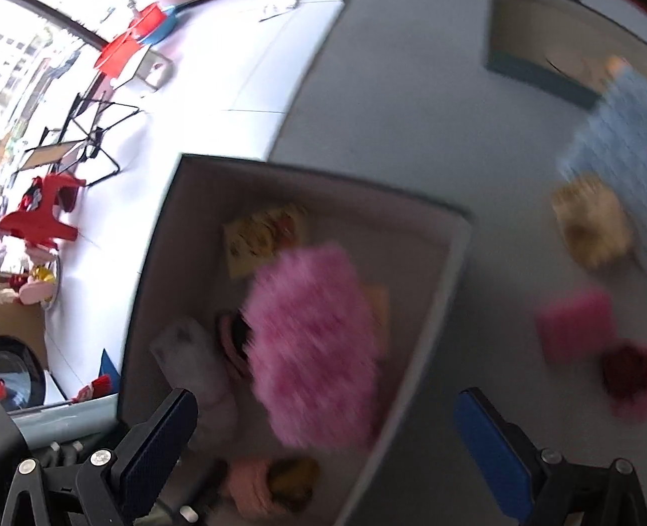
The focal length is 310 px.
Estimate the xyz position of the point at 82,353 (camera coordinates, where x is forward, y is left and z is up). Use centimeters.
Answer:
(125.1, 133.0, -44.4)

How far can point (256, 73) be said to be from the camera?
109.3cm

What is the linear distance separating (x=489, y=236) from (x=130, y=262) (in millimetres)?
1346

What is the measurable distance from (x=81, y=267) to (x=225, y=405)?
169.6 centimetres

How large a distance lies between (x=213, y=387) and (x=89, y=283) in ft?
5.117

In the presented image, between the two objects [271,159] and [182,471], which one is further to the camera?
[271,159]

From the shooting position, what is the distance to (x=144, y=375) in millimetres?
220

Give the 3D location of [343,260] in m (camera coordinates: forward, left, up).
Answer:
(0.177, -0.011, 0.002)

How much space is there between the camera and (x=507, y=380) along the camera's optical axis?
0.194 meters

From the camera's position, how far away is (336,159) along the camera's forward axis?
10.82 inches

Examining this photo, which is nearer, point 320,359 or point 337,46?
point 320,359

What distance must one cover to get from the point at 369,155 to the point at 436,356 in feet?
0.595

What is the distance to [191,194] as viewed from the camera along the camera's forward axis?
0.762 feet

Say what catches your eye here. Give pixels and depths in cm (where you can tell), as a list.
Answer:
- pink sponge [576,322]: 17.0 cm
- grey table [433,111]: 25.3 cm
- tan sock [589,227]
- yellow tissue pack [266,237]: 26.0 cm
- grey-walled box [433,282]
- peach knit sock [258,483]: 18.9 cm

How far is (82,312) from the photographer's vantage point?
1284 mm

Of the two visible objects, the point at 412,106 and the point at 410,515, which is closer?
the point at 410,515

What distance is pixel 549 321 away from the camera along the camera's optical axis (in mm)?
187

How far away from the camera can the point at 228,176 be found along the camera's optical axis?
257mm
